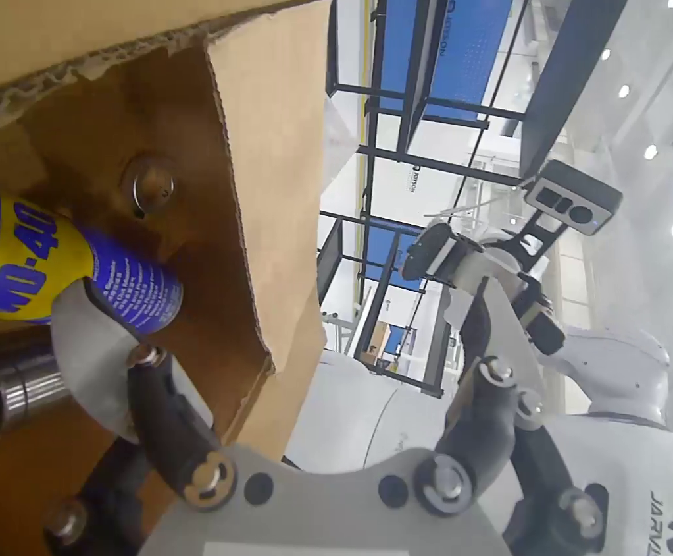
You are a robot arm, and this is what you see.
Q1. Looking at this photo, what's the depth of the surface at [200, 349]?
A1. 0.237 m

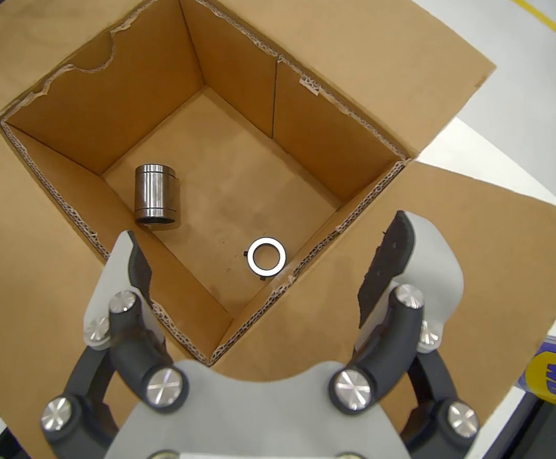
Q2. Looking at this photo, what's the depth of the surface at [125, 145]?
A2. 0.347 m

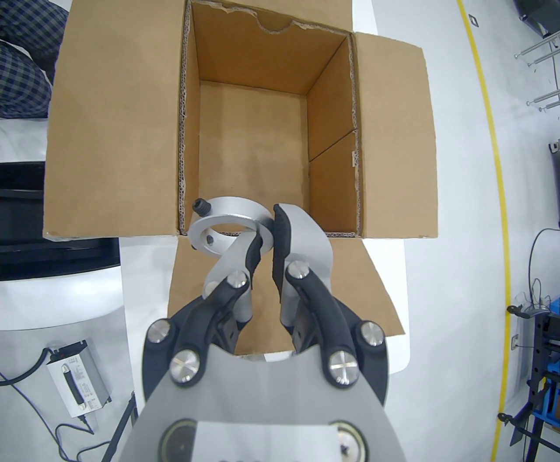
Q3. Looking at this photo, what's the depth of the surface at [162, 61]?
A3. 0.223 m

